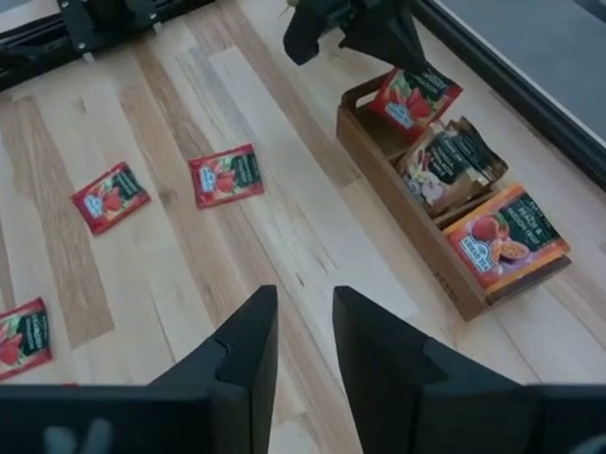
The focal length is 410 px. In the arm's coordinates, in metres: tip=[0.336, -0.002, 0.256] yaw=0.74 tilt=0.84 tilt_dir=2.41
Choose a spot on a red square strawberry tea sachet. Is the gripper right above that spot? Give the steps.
Red square strawberry tea sachet: pixel (111, 197)
Going straight down, the gripper lands at: (314, 395)
Error right in the picture ≈ -0.217 m
Error up in the picture ≈ 0.209 m
Picture right, in the arm's axes = (cos(yaw), sin(yaw)) = (cos(0.74), sin(0.74)) = (0.738, 0.674)
Picture up, in the arm's axes = (-sin(yaw), cos(yaw)) = (-0.674, 0.738)
Move = error right · picture right + error up · picture up = -0.217 · (0.738, 0.674) + 0.209 · (-0.674, 0.738) = (-0.301, 0.008) m
Target = tip + move = (0.336, -0.002) + (-0.301, 0.008) = (0.035, 0.006) m
Distance to move = √((-0.301)² + 0.008²) = 0.301 m
Lined up (within 0.02 m)? 0.301 ≥ 0.02, so no
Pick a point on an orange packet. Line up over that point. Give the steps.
Orange packet: pixel (505, 238)
Going straight down, the gripper lands at: (314, 395)
Error right in the picture ≈ 0.161 m
Error up in the picture ≈ 0.111 m
Picture right, in the arm's axes = (cos(yaw), sin(yaw)) = (cos(0.74), sin(0.74)) = (0.738, 0.674)
Picture up, in the arm's axes = (-sin(yaw), cos(yaw)) = (-0.674, 0.738)
Move = error right · picture right + error up · picture up = 0.161 · (0.738, 0.674) + 0.111 · (-0.674, 0.738) = (0.044, 0.190) m
Target = tip + move = (0.336, -0.002) + (0.044, 0.190) = (0.380, 0.188) m
Distance to move = √(0.044² + 0.190²) = 0.195 m
Lined up already (within 0.02 m)? 0.195 ≥ 0.02, so no
